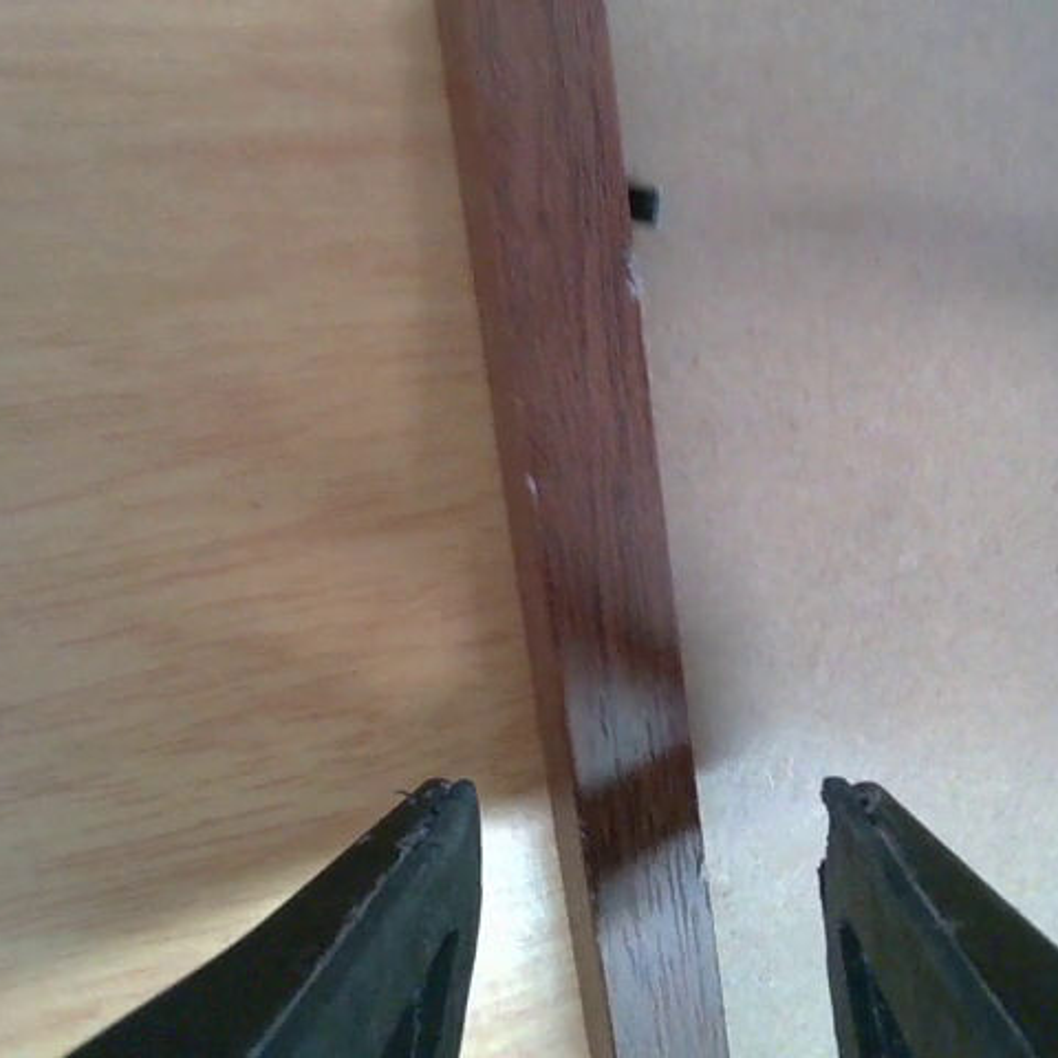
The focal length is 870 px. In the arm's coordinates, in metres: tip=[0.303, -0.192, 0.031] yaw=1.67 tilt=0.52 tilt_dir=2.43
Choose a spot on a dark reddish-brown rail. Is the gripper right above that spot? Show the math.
Dark reddish-brown rail: pixel (527, 65)
Going straight down, the gripper lands at: (626, 800)
Error right in the picture ≈ -0.011 m
Error up in the picture ≈ 0.081 m
Picture right, in the arm's axes = (cos(yaw), sin(yaw)) = (cos(1.67), sin(1.67)) = (-0.099, 0.995)
Picture up, in the arm's axes = (-sin(yaw), cos(yaw)) = (-0.995, -0.099)
Move = error right × picture right + error up × picture up = -0.011 × (-0.099, 0.995) + 0.081 × (-0.995, -0.099) = (-0.080, -0.019) m
Goal = tip + move = (0.303, -0.192) + (-0.080, -0.019) = (0.223, -0.211) m
Length of the move = √((-0.080)² + (-0.019)²) = 0.082 m
Lined up (within 0.02 m)? 0.082 ≥ 0.02, so no
